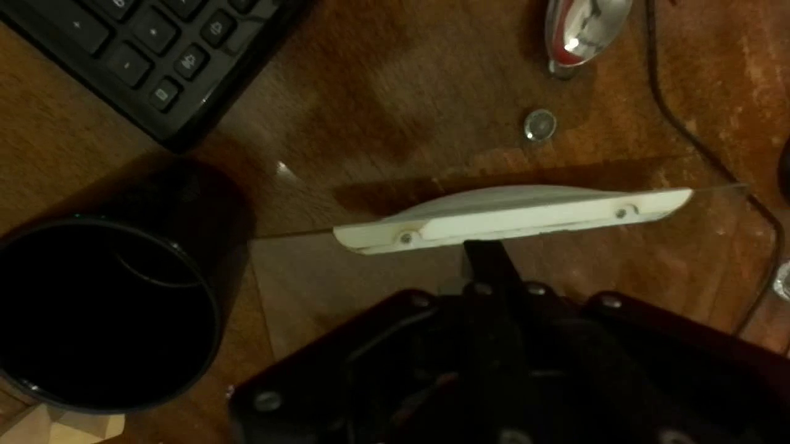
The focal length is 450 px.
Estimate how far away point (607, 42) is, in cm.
23.8
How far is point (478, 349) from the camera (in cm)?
9.4
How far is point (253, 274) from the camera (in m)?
0.266
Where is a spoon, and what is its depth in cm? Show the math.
Pixel: (592, 28)
Edges: (544, 39), (615, 39)
Size in pixels = 615 - 544 = 71 px
Real size ≈ 3.9 cm
Distance from the camera = focal length × real size / size in pixels = 450 × 3.9 / 71 = 24.7 cm
